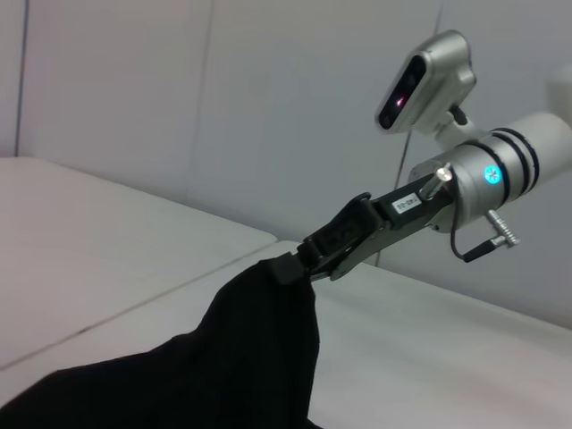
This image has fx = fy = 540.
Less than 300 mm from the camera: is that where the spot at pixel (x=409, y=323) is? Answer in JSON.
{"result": false}
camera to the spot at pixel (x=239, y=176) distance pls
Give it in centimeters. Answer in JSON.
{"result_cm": 97.9}
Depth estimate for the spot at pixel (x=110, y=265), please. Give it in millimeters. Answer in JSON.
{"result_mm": 676}
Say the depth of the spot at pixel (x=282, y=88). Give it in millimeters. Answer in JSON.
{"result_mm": 917}
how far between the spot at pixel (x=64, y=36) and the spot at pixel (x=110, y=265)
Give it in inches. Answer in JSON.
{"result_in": 23.0}
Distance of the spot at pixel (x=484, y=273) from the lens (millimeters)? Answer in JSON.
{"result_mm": 859}
